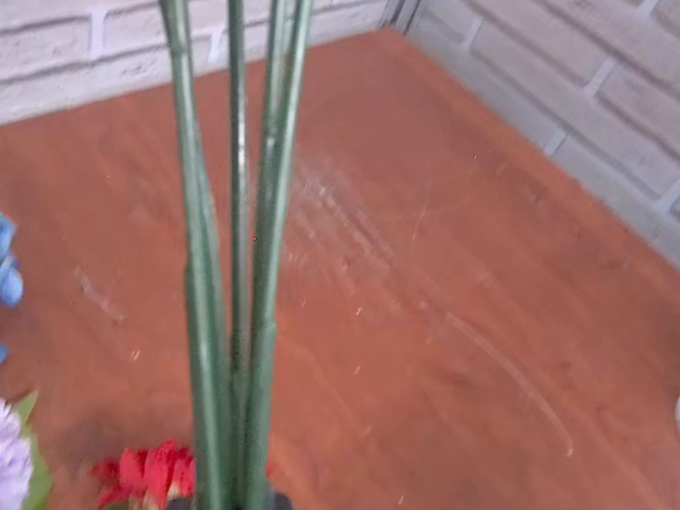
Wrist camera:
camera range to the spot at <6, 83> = 491 mm.
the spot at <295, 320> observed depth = 463 mm.
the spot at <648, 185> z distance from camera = 699 mm.
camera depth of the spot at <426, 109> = 682 mm.
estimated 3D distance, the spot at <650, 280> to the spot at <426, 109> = 252 mm.
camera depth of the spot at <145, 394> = 388 mm.
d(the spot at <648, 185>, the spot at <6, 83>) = 637 mm.
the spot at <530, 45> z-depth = 727 mm.
